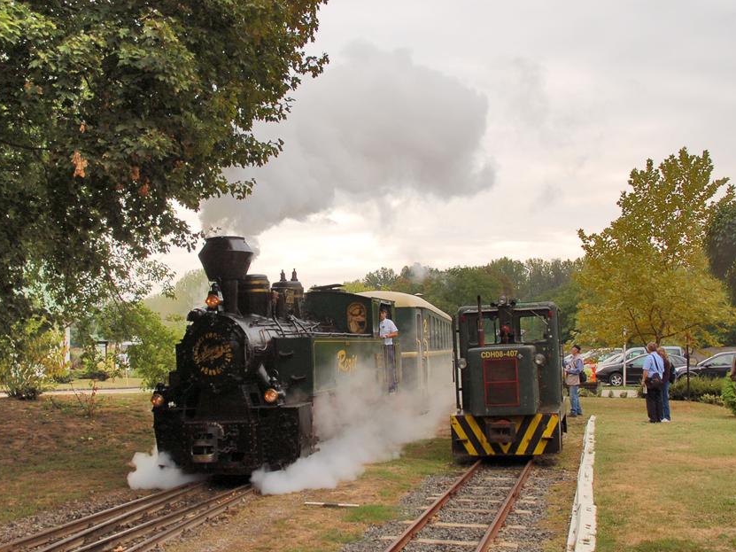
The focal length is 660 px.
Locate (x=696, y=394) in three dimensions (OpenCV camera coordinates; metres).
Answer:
(9.03, 3.27, 18.47)

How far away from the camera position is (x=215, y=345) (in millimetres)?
8638

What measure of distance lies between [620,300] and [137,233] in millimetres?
12969

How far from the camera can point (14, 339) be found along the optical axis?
11012 mm

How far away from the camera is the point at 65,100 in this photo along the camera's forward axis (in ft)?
25.2

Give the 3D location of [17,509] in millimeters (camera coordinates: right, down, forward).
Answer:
(-4050, 2700, 7526)

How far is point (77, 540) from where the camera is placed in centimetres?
602

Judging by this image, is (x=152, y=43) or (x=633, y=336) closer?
(x=152, y=43)

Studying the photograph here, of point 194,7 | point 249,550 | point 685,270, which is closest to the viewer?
point 249,550

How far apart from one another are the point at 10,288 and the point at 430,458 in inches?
276

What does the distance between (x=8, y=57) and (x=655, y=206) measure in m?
15.8

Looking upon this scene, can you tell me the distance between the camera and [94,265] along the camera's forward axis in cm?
1039

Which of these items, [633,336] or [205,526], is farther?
[633,336]

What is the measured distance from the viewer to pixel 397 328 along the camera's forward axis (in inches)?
547

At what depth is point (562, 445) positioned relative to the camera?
11.2 meters

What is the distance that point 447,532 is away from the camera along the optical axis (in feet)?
20.5

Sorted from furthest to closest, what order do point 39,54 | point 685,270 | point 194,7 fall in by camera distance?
point 685,270, point 194,7, point 39,54

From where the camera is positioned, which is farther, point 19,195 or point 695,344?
point 695,344

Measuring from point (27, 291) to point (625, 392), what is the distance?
17410 millimetres

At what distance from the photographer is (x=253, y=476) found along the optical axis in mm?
8478

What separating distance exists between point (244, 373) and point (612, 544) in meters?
4.78

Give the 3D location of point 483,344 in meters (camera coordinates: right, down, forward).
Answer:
(1.69, 1.01, 9.82)

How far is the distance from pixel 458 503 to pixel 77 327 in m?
8.31
